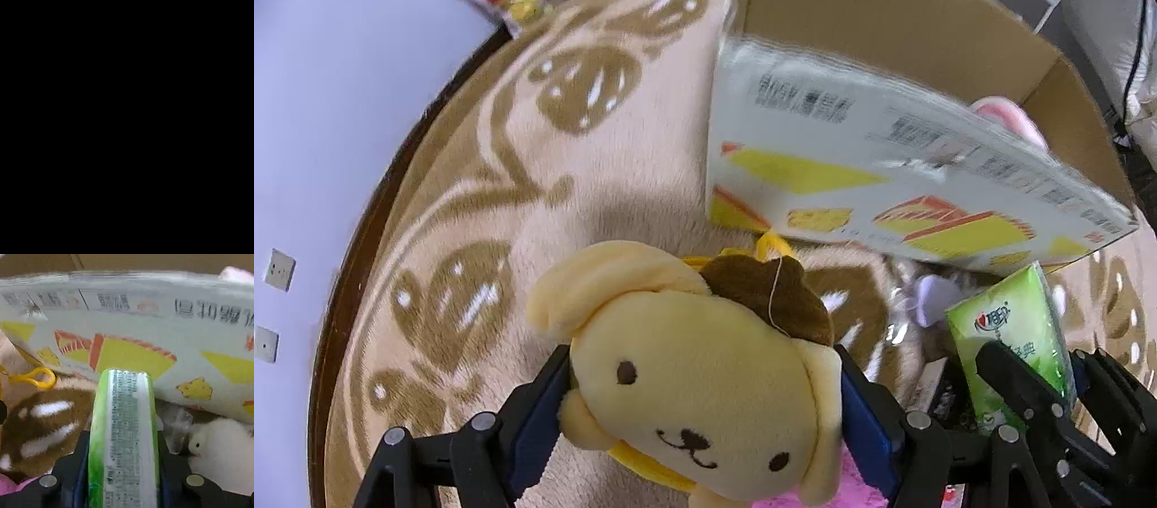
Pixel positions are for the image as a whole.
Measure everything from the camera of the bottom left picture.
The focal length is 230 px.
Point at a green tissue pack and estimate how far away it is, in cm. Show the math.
Location: (122, 448)
Opposite edges: (89, 450), (158, 450)
Apparent size = 158 - 89 = 69 px
True size: about 2.8 cm
Depth = focal length * true size / apparent size = 230 * 2.8 / 69 = 9.3 cm
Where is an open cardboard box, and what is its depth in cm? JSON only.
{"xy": [159, 326], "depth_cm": 10.7}
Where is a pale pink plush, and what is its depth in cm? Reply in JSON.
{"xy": [244, 275], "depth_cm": 14.5}
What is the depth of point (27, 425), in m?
0.202
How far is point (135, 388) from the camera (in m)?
0.111
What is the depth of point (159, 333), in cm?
11.2
